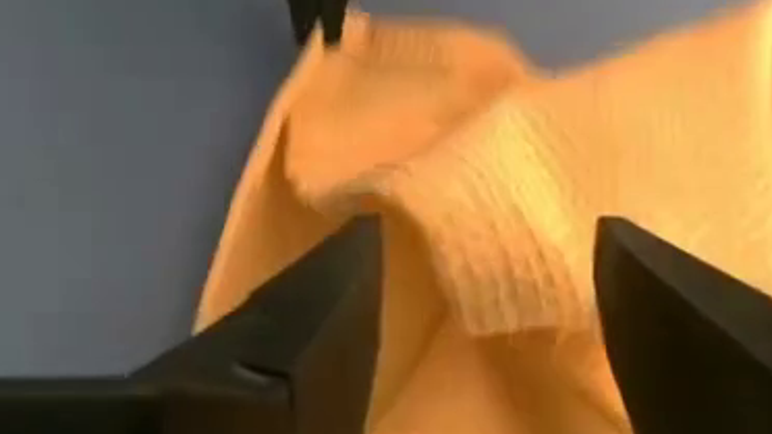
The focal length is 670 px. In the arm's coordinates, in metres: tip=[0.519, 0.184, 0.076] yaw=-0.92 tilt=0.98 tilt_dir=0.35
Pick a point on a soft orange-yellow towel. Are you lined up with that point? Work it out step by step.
Soft orange-yellow towel: pixel (729, 133)
Where the gripper would land if it went straight down: (351, 343)
Error right in the image: about 0.068 m
Error up in the image: about 0.039 m
Image right, in the arm's axes = (cos(yaw), sin(yaw)) = (cos(-0.92), sin(-0.92)) = (0.606, -0.796)
Image up, in the arm's axes = (-sin(yaw), cos(yaw)) = (0.796, 0.606)
Move = error right * image right + error up * image up = 0.068 * (0.606, -0.796) + 0.039 * (0.796, 0.606) = (0.072, -0.030) m
New position = tip + move = (0.519, 0.184) + (0.072, -0.030) = (0.591, 0.154) m
Distance to move = sqrt(0.072^2 + (-0.030)^2) = 0.078 m
Lined up (within 0.02 m)? 0.078 >= 0.02, so no
